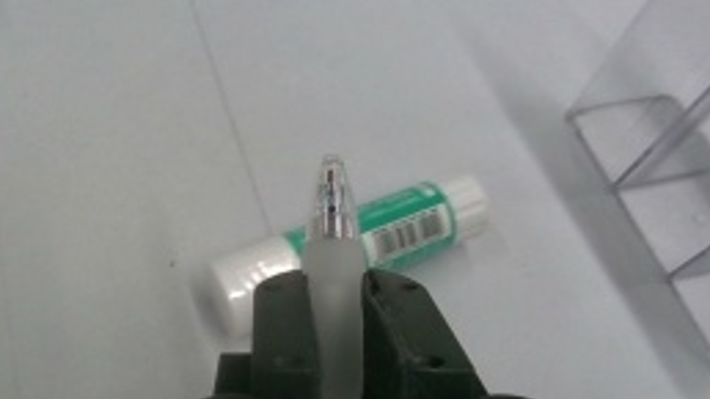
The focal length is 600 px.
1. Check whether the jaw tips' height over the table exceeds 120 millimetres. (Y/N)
N
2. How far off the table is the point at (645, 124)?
Roughly 28 millimetres
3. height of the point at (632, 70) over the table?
Roughly 36 millimetres
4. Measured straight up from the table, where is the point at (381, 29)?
Roughly 0 millimetres
